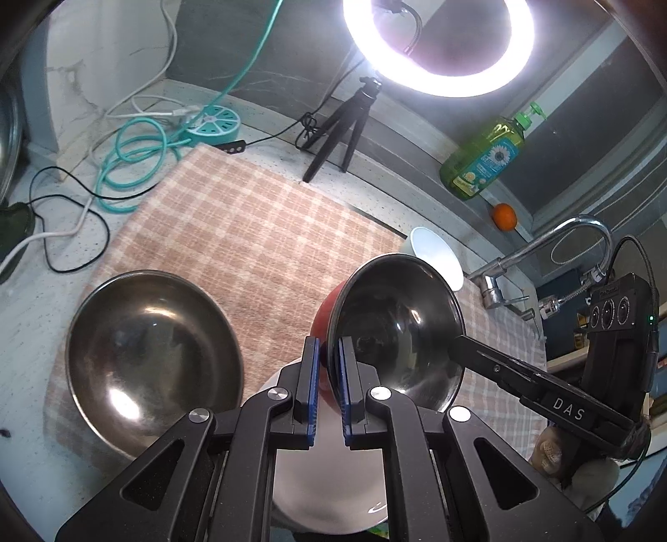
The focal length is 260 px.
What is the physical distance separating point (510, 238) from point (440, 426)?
2.305ft

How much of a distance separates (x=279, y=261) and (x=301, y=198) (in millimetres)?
116

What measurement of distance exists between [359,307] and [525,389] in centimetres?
11.9

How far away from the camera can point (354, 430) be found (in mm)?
67

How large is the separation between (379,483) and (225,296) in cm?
26.3

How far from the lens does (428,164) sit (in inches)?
20.01

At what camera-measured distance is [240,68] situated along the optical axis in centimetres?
34.0

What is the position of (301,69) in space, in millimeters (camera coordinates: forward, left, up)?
(339, 48, 363)

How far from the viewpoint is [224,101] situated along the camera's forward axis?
0.389 metres

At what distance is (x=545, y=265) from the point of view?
613 millimetres

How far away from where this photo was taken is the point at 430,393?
0.504 feet

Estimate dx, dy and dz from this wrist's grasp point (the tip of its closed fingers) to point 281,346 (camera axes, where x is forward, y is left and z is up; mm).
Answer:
(127, 49, -38)

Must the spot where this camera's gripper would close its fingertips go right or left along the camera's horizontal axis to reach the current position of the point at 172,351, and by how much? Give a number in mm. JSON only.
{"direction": "left", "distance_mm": 124}

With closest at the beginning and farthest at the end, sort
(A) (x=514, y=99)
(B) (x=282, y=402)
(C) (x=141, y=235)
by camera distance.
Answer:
(B) (x=282, y=402)
(C) (x=141, y=235)
(A) (x=514, y=99)

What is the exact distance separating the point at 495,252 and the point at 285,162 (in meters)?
0.565

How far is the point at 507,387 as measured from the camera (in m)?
0.114

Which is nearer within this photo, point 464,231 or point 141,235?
point 141,235

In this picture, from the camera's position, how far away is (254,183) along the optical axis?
33.6cm

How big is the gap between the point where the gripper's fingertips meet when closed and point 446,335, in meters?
0.092

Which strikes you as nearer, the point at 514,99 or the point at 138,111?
the point at 138,111

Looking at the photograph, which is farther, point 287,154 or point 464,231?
point 464,231

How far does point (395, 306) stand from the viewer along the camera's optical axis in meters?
0.180

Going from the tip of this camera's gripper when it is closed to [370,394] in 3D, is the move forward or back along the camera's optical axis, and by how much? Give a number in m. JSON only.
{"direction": "back", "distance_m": 0.053}

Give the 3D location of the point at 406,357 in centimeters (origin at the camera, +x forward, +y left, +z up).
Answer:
(17.3, -5.6, -5.8)

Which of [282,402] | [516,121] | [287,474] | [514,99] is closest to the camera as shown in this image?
[282,402]

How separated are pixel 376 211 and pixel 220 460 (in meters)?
0.472

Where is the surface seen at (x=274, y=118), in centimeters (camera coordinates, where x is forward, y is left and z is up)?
(41.9, 10.5, 30.5)
